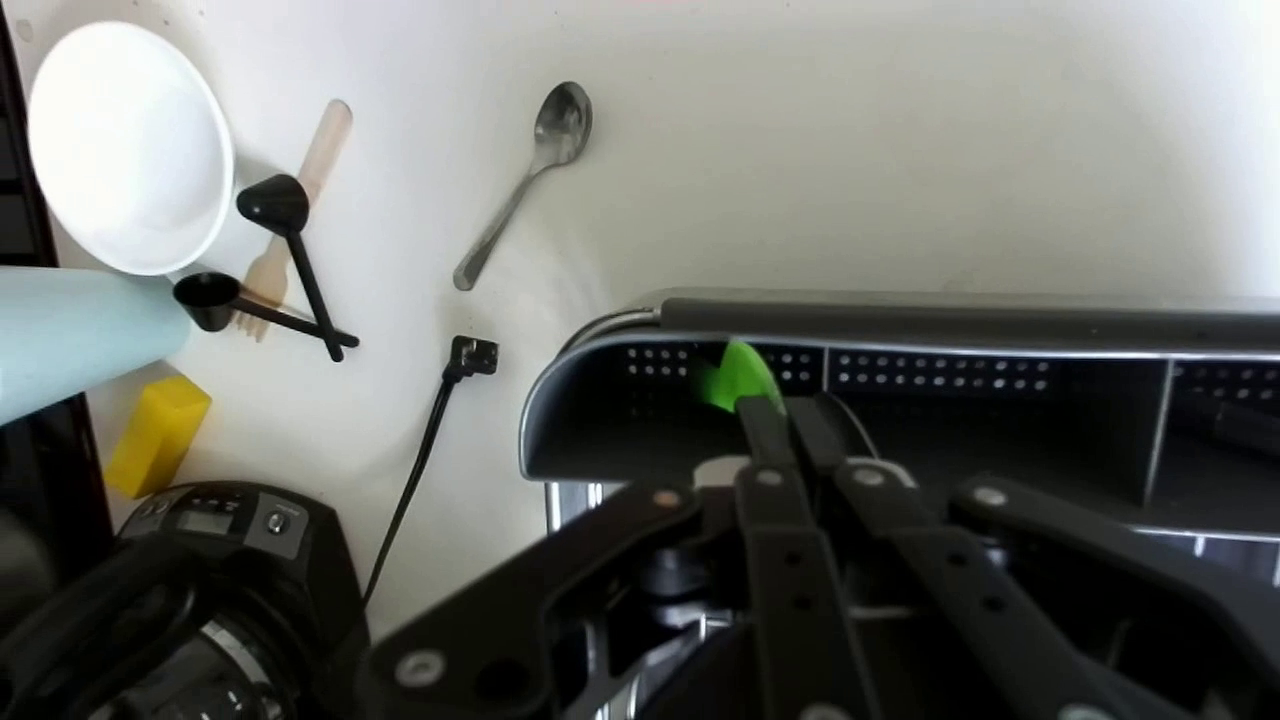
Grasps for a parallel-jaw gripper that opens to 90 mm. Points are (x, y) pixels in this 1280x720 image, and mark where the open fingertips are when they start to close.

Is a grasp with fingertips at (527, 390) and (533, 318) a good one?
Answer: No

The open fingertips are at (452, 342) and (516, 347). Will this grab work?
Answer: Yes

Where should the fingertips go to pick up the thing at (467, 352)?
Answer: [[484, 313], [484, 384]]

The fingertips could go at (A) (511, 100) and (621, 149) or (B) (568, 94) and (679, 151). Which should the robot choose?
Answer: A

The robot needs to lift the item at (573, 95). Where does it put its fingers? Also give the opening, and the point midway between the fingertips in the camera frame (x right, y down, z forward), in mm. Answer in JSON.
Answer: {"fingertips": [[530, 94], [609, 143]], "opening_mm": 50, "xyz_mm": [-40, -128, 381]}

